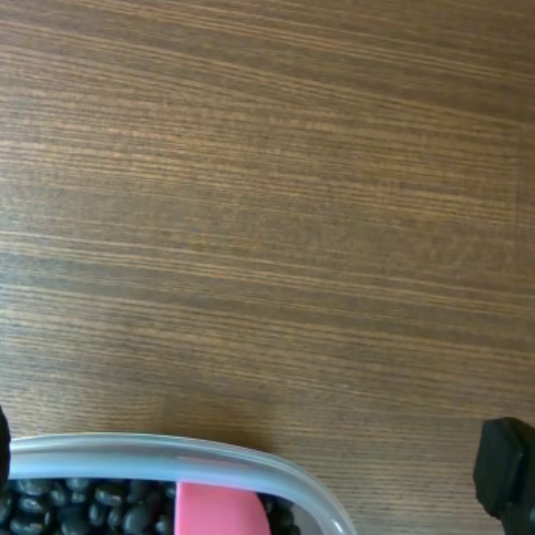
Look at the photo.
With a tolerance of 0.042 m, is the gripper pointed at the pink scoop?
no
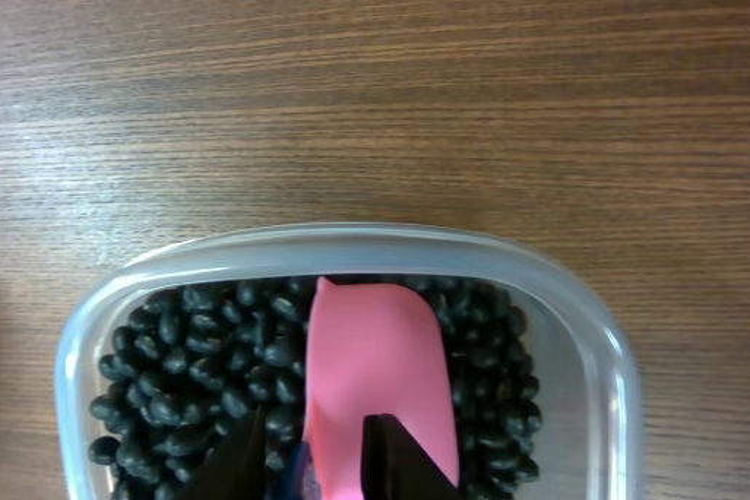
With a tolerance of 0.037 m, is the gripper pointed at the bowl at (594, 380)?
no
